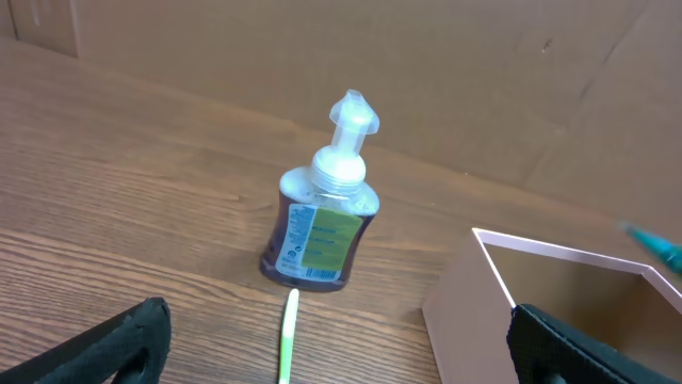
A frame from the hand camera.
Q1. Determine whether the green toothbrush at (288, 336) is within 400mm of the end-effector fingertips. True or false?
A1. true

